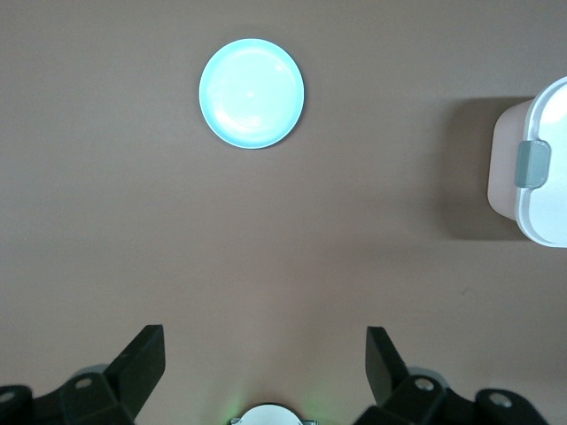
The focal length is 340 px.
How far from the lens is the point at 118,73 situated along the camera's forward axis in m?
0.621

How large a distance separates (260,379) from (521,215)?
575 millimetres

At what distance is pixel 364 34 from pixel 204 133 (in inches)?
13.10

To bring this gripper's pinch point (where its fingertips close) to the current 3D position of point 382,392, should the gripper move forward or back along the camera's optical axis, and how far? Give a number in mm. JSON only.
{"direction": "back", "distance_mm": 39}

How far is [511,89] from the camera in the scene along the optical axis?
0.596 m

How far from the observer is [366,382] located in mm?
717

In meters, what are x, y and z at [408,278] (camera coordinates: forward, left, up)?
(0.669, -0.239, -0.121)

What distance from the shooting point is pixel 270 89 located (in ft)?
2.000

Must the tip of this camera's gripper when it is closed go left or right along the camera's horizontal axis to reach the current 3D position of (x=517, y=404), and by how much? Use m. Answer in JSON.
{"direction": "right", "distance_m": 0.074}

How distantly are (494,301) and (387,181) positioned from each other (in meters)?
0.324

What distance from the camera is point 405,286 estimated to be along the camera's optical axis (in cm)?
67.3

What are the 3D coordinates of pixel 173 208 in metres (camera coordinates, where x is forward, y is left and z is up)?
(0.664, 0.219, 0.015)

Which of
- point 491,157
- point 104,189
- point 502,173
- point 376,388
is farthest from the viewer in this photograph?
point 104,189

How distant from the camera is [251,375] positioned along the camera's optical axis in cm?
72.5

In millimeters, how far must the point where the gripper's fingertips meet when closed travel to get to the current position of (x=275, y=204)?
497

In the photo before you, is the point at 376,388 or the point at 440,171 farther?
the point at 440,171

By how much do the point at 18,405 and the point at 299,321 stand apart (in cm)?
63.1

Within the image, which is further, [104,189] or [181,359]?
[181,359]

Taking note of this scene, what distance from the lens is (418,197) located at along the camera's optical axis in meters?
0.639

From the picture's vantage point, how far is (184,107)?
627 mm

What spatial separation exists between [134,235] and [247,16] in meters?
0.459

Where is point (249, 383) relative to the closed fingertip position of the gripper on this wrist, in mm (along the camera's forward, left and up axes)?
(565, 68, -295)

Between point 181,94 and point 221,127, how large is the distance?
0.315 ft

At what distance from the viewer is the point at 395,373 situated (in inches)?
4.52

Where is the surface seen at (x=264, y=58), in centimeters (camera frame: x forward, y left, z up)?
(59.9, 3.8, 27.6)

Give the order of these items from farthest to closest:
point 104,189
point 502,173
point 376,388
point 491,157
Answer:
point 104,189, point 491,157, point 502,173, point 376,388

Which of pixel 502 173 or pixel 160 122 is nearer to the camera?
pixel 502 173
